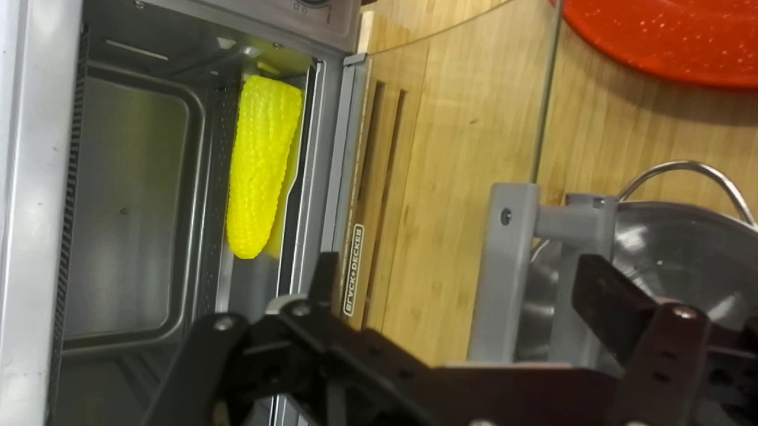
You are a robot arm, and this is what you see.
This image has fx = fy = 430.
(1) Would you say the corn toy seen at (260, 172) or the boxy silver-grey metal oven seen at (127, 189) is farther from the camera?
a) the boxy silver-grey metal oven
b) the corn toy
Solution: a
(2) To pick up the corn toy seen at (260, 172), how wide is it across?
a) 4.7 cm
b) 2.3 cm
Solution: a
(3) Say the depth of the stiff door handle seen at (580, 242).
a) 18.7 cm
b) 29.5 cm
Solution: a
